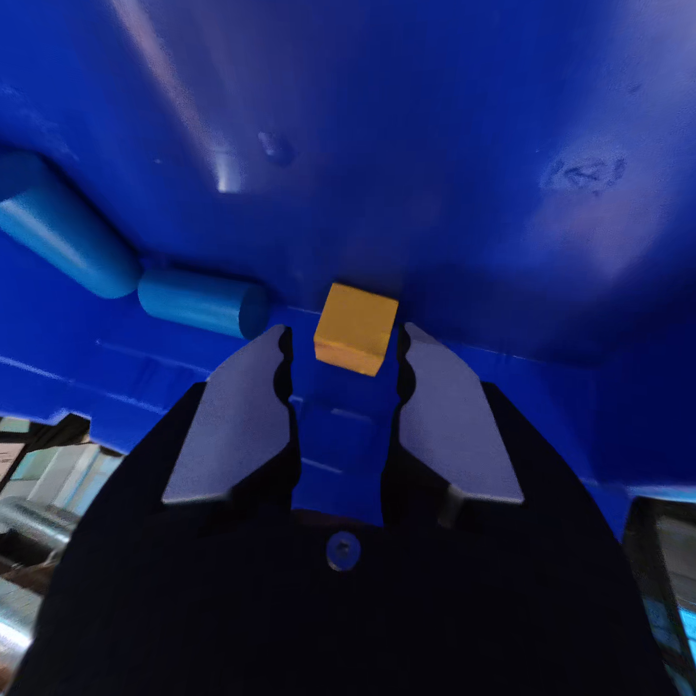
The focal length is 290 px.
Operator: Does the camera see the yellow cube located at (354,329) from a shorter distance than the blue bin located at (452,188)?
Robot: No.
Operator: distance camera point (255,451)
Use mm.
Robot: The camera is separated from point (255,451) by 70 millimetres.
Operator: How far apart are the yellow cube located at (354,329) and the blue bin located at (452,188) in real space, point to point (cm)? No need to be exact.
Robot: In the real scene, the yellow cube located at (354,329) and the blue bin located at (452,188) are separated by 6 centimetres, point to point.
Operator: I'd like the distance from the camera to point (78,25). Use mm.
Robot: Point (78,25) lies at roughly 69 millimetres from the camera.
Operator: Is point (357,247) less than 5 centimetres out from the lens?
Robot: No.
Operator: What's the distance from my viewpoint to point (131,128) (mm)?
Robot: Looking through the camera, point (131,128) is about 91 millimetres away.
